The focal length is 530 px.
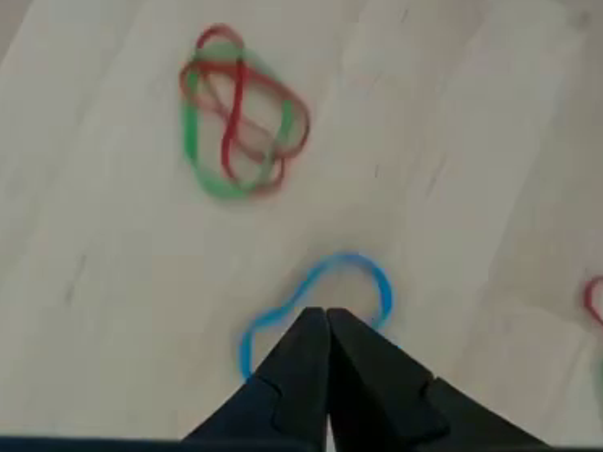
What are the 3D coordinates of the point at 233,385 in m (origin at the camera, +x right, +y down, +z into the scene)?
(-0.029, 0.066, 0.215)

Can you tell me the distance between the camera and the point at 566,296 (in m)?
0.23

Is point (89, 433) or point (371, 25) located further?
point (371, 25)

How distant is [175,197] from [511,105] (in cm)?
15.2

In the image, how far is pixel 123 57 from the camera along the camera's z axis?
23.1cm

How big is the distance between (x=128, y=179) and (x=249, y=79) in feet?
0.23

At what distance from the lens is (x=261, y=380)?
72 millimetres

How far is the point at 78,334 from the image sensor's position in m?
0.21

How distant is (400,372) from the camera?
0.249 feet

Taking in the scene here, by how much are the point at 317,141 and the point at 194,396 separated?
0.396 feet

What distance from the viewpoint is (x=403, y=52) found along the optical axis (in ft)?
0.78

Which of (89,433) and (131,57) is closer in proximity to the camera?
(89,433)

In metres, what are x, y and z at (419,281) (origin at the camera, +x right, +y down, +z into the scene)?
(0.049, 0.024, 0.225)

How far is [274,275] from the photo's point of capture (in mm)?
222

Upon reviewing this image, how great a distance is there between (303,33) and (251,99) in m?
0.04

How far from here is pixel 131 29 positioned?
233 mm
